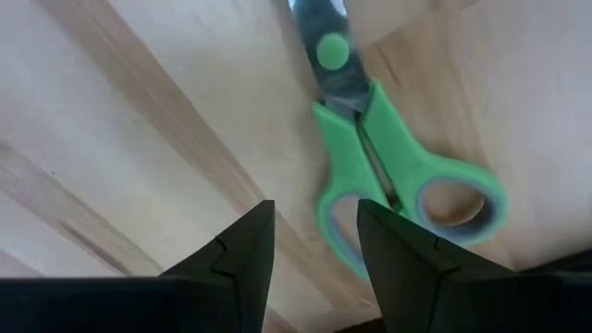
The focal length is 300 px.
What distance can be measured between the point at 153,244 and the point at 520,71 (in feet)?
0.572

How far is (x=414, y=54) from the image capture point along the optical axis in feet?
0.340

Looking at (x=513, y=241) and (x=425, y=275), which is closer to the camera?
(x=425, y=275)

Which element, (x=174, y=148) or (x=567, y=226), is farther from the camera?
(x=567, y=226)

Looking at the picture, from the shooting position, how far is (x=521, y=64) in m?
0.106

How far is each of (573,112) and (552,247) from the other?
8.1 cm

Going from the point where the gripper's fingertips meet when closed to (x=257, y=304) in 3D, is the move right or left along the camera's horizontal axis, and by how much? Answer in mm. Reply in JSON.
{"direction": "left", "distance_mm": 20}

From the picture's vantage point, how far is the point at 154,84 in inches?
4.22

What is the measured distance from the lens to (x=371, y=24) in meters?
0.098

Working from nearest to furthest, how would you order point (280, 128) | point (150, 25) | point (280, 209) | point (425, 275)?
point (425, 275), point (150, 25), point (280, 128), point (280, 209)

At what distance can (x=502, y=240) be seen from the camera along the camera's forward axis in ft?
0.505

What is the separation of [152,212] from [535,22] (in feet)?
0.544

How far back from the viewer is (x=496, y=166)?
12.9 cm

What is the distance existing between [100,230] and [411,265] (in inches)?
5.62

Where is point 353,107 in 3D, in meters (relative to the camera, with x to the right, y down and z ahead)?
(0.021, -0.021, 0.108)

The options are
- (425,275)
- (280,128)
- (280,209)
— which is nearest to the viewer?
(425,275)

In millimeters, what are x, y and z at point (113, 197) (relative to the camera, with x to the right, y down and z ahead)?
(-81, 14, 134)

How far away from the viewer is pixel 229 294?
0.180 feet

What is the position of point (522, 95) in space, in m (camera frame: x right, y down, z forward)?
(0.086, -0.026, 0.112)

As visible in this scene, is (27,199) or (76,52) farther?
(27,199)

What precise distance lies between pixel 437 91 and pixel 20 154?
0.545ft

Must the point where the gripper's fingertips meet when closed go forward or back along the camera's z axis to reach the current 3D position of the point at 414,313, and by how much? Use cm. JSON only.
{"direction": "back", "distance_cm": 4.1}

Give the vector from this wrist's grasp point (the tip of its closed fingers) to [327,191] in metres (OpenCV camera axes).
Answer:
(0.003, -0.007, 0.019)

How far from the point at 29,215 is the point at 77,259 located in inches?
1.27

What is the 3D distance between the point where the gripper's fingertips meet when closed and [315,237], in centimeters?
4.4

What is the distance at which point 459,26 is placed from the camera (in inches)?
3.90

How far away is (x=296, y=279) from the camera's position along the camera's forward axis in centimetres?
16.7
